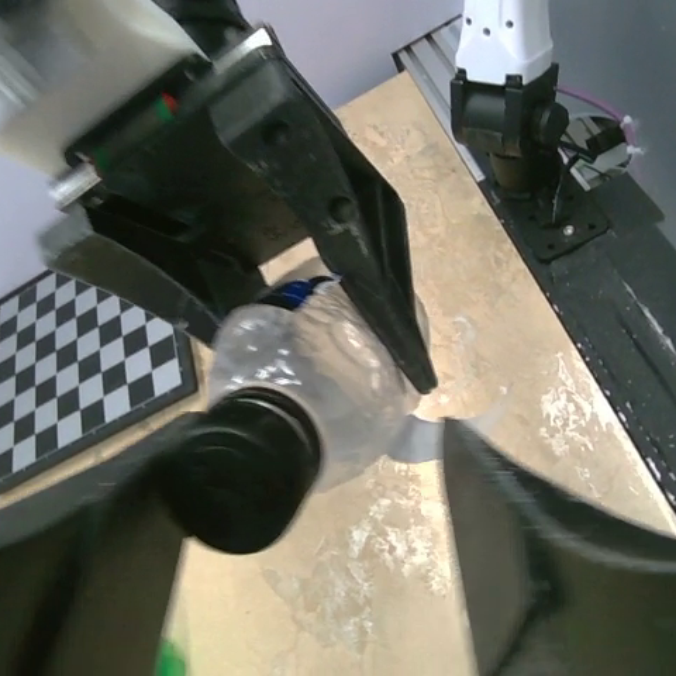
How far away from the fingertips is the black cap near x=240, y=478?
Roughly 44 mm.
